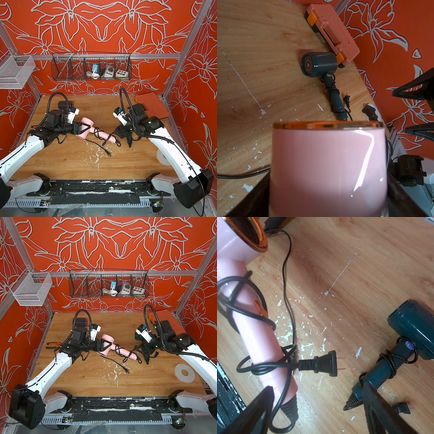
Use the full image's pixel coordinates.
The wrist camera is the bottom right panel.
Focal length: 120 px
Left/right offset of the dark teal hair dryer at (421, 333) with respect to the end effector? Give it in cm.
Close to 20.5 centimetres right.
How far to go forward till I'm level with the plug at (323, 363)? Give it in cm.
Still 4.1 centimetres.
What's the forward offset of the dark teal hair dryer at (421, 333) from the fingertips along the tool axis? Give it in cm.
The dark teal hair dryer at (421, 333): 14.9 centimetres.
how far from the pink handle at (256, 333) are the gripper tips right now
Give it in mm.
That's about 87 millimetres.
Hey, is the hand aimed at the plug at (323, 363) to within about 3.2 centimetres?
Yes.
